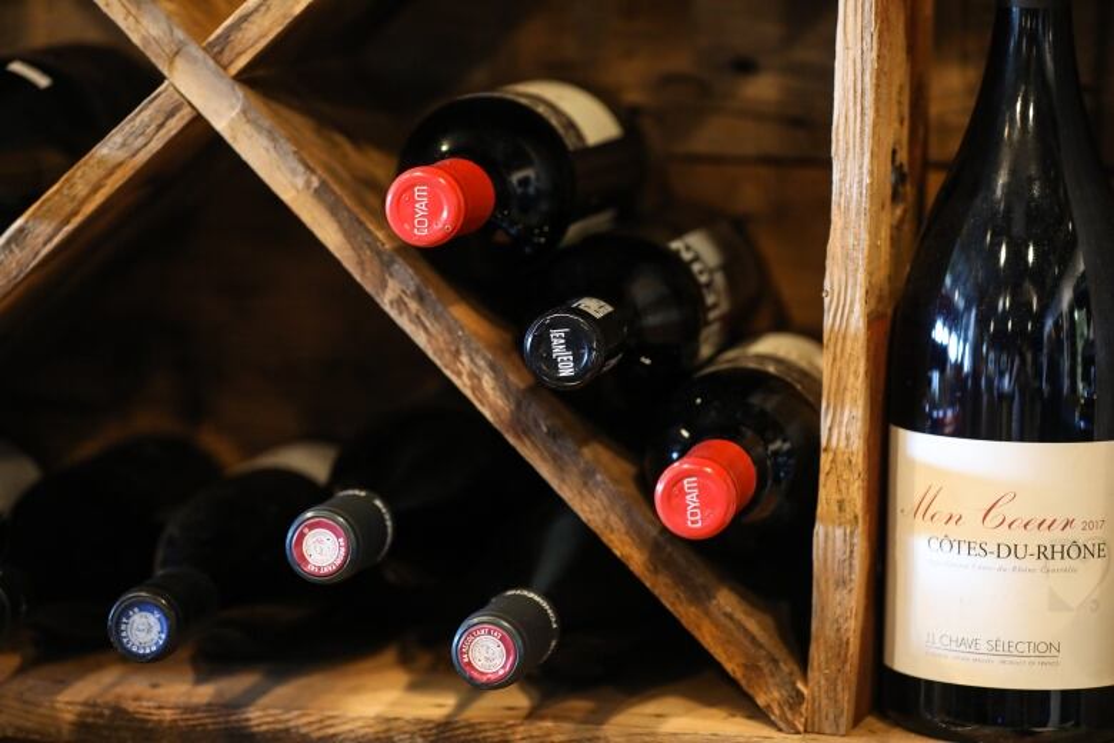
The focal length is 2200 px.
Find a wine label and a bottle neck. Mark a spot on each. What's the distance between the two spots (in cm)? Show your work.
Wine label: at (709, 285), depth ≈ 100.0 cm
Bottle neck: at (711, 486), depth ≈ 85.1 cm
Offset in the image plane ≈ 8.4 cm
Depth offset = 100.0 − 85.1 = 14.9 cm
Total distance = √(offset in the image plane² + depth offset²) = √(8.4² + 14.9²) = 17.1 cm
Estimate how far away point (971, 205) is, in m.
0.913
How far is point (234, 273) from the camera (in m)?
1.152
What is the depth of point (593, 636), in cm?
98.7
